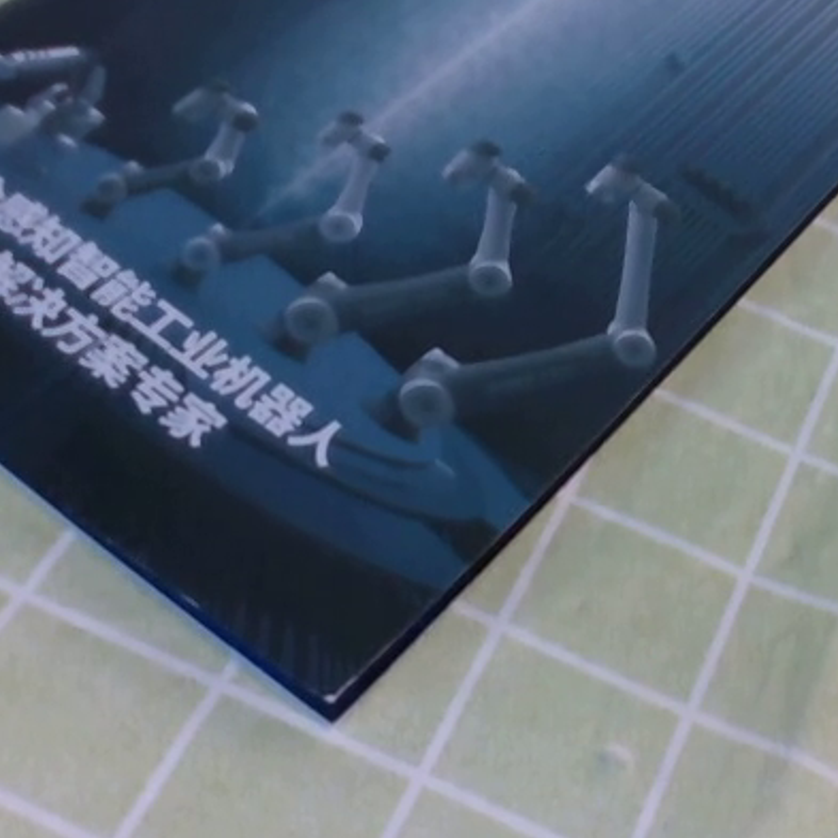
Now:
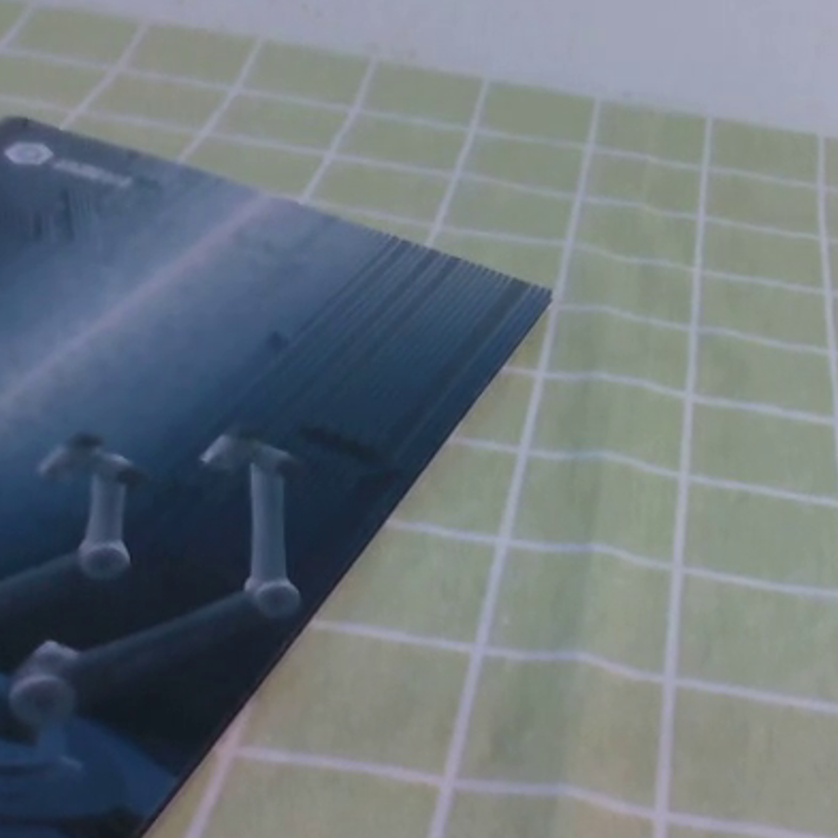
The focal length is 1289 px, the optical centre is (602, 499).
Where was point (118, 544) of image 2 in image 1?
[504, 265]
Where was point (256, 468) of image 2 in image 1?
[635, 206]
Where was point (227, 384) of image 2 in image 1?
[618, 115]
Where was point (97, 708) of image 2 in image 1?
[467, 431]
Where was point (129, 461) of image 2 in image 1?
[522, 178]
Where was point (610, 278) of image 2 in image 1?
out of view
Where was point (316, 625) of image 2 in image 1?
[660, 394]
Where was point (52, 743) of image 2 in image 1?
[430, 445]
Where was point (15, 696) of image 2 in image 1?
[405, 395]
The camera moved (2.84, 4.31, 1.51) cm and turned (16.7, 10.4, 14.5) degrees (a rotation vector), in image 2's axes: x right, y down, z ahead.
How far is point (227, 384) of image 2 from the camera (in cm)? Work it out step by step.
In image 1: (618, 115)
Lens distortion: small
With the camera's turn undone = (618, 115) rotated by (-16.7, -10.4, -14.5) degrees = (339, 533)
Disparity in y = 533 - 384 = 149 px
Pixels from centre = 533 - 499 = 34 px
Depth = (focal length * move down - pixels from centre * move ahead) / disparity = (1289 * 4.31 - 34 * 1.51) / 149 = (5555.59 - 51.34) / 149 = 5504.25 / 149 = 36.9 cm
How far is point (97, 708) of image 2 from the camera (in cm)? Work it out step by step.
In image 1: (467, 431)
Lens distortion: small
With the camera's turn undone = (467, 431) rotated by (-16.7, -10.4, -14.5) degrees = (252, 885)
Disparity in y = 885 - 708 = 177 px
Pixels from centre = 885 - 499 = 386 px
Depth = (focal length * move down - pixels from centre * move ahead) / disparity = (1289 * 4.31 - 386 * 1.51) / 177 = (5555.59 - 582.86) / 177 = 4972.73 / 177 = 28.1 cm
